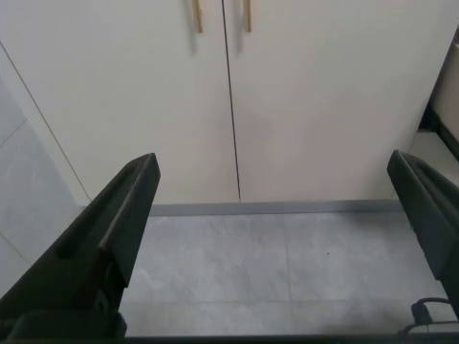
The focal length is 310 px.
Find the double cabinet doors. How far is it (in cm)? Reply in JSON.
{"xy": [234, 96], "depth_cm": 63.6}
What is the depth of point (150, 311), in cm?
77.8
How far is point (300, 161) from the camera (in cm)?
77.0
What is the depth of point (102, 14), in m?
0.51
